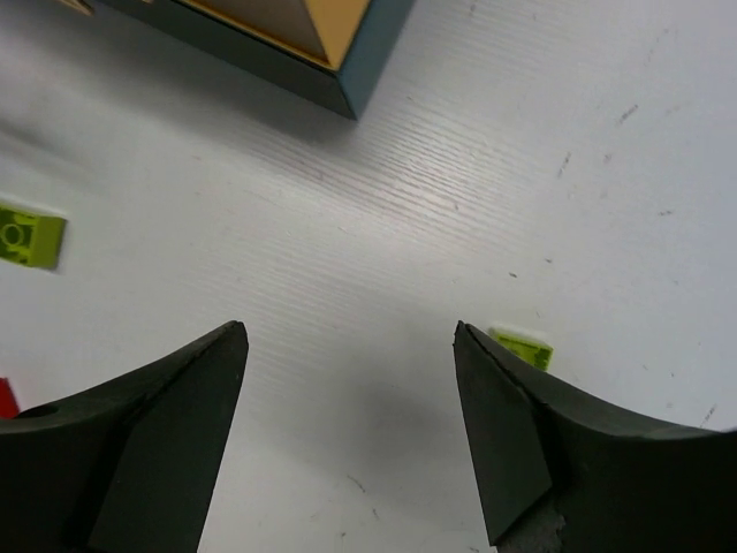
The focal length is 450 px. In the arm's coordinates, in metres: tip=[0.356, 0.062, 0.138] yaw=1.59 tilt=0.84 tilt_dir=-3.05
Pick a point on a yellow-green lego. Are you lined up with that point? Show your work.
Yellow-green lego: at (31, 235)
Going straight down, the gripper lands at: (375, 301)
Offset right in the image ~ -0.208 m
Offset up in the image ~ 0.039 m
Image right, in the arm's axes = (cos(yaw), sin(yaw)) = (cos(1.59), sin(1.59)) = (-0.019, 1.000)
Image up, in the arm's axes = (-sin(yaw), cos(yaw)) = (-1.000, -0.019)
Move = offset right * image right + offset up * image up = -0.208 * (-0.019, 1.000) + 0.039 * (-1.000, -0.019) = (-0.035, -0.209) m
Goal = tip + move = (0.356, 0.062) + (-0.035, -0.209) = (0.321, -0.147) m
Length of the move = sqrt((-0.035)**2 + (-0.209)**2) = 0.212 m
Lined up (within 0.02 m)? 0.212 >= 0.02, so no
